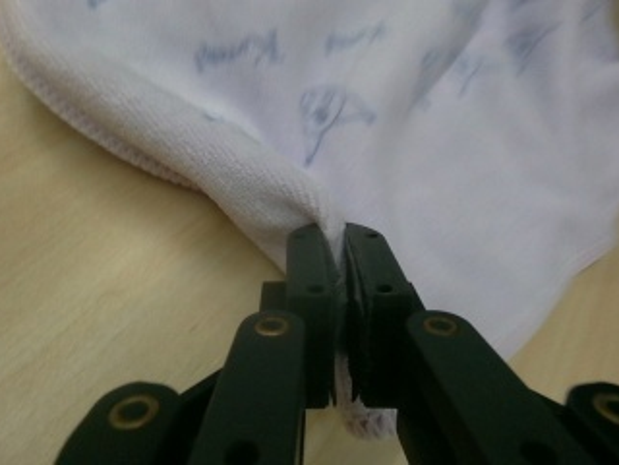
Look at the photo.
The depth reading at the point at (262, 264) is 112 millimeters.
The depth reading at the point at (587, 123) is 209 millimeters.
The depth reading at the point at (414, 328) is 70 millimeters.
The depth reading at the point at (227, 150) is 100 millimeters.
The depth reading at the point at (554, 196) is 182 millimeters.
